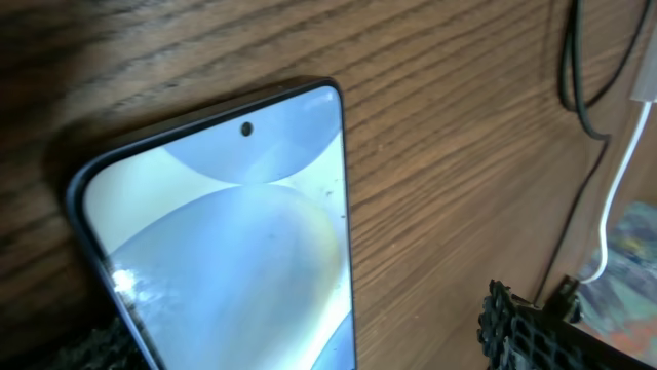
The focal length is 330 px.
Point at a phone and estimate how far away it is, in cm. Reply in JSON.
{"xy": [208, 206], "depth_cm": 8.5}
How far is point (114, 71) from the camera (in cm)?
7.2
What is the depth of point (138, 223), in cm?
7.6
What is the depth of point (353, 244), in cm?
14.5
